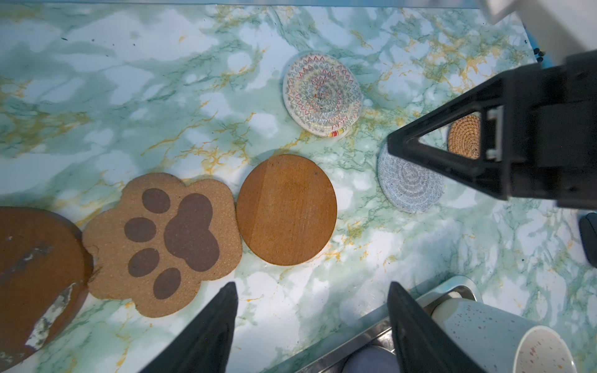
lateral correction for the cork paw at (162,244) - Left by 5 in
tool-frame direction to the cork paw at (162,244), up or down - Down
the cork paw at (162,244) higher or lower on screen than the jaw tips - Higher
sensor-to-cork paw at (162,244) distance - 8 in
